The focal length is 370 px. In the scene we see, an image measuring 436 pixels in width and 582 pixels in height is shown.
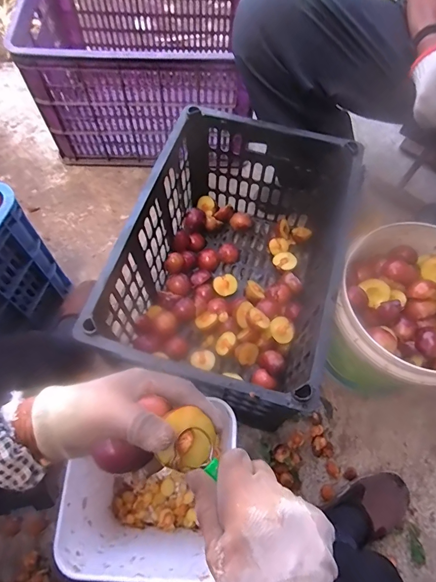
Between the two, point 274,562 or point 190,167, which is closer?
point 274,562

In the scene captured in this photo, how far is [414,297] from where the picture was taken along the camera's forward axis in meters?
0.61

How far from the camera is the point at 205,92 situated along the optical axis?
0.84 metres

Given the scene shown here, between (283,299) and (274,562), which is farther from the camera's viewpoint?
(283,299)

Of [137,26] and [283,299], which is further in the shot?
[137,26]

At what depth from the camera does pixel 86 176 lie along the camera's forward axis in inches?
39.61

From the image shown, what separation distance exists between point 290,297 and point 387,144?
0.62 meters

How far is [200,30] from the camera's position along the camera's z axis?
3.404 feet

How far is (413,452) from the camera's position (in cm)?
71.8

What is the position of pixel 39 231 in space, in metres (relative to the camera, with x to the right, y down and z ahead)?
(-0.464, -0.154, 0.952)

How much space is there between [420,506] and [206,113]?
2.748 feet

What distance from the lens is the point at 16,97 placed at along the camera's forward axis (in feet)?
3.67

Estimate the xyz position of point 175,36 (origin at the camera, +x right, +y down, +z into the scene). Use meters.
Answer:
(-0.120, -0.718, 1.052)

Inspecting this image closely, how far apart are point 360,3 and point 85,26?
2.483 feet

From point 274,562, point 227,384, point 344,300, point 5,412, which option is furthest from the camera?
point 344,300

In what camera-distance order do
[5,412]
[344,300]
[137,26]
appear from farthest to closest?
[137,26], [344,300], [5,412]

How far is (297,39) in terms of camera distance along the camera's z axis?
0.62m

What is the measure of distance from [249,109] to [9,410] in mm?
816

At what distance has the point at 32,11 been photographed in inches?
34.44

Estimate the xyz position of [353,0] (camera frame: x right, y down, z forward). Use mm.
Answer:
(220, -471, 609)

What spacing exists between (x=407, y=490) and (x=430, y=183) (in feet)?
2.58

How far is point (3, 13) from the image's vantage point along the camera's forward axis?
133.2 cm

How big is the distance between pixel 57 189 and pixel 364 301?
0.82 meters
